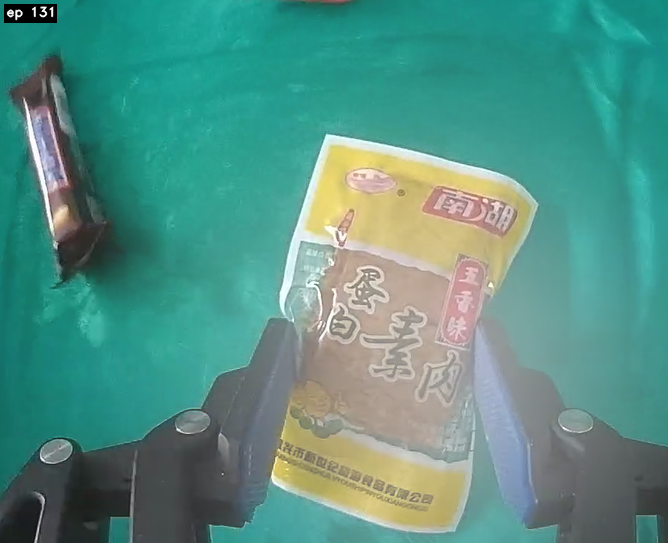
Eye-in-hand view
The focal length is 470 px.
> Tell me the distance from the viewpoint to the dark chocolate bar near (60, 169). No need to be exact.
~0.16m
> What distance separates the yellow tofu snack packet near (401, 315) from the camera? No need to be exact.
~0.13m
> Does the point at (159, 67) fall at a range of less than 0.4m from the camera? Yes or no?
yes
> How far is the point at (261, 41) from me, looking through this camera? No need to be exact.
~0.17m
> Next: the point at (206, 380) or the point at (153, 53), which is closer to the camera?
the point at (206, 380)
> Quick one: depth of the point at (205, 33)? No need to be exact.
~0.18m
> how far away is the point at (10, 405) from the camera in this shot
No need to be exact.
~0.16m
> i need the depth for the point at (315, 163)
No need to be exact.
~0.15m
